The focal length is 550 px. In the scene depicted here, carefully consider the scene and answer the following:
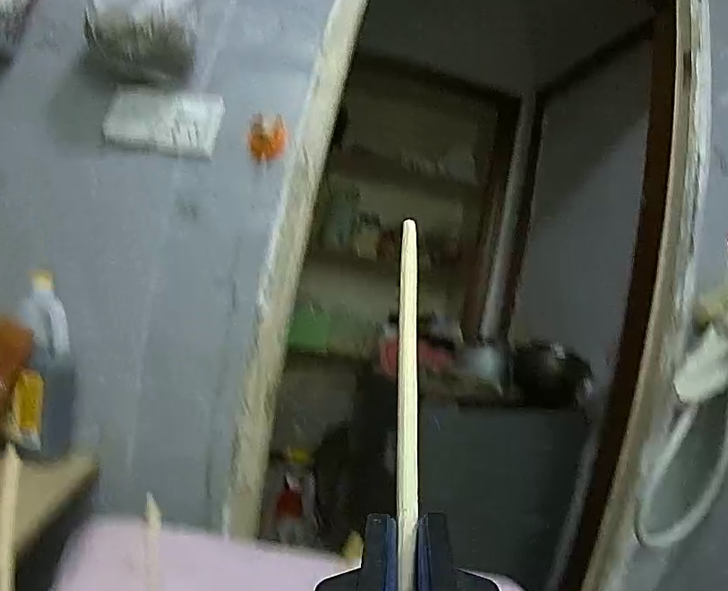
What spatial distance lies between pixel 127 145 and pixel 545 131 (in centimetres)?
168.1

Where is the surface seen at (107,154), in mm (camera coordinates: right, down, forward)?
(-380, -222, 740)

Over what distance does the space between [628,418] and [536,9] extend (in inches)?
57.78

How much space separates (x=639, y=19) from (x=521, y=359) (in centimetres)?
119.0

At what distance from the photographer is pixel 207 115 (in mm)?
765

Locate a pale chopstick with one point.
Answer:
(407, 359)

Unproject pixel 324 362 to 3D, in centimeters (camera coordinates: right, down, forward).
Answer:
(-15.2, 25.5, 210.7)

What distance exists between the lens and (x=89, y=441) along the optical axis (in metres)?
0.722

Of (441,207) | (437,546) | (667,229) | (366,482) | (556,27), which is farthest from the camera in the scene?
(441,207)

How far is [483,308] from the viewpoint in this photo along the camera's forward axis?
2091mm

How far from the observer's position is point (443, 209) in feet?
7.369

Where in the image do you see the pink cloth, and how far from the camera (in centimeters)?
(235, 574), 45.1 centimeters

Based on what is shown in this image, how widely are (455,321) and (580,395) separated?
2.938ft

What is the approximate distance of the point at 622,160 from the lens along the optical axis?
142.8 cm

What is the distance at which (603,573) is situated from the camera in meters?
0.902

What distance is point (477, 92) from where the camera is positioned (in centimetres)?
218.4

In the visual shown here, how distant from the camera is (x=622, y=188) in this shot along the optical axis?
140.8 centimetres

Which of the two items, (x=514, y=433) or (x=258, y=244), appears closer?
(x=258, y=244)
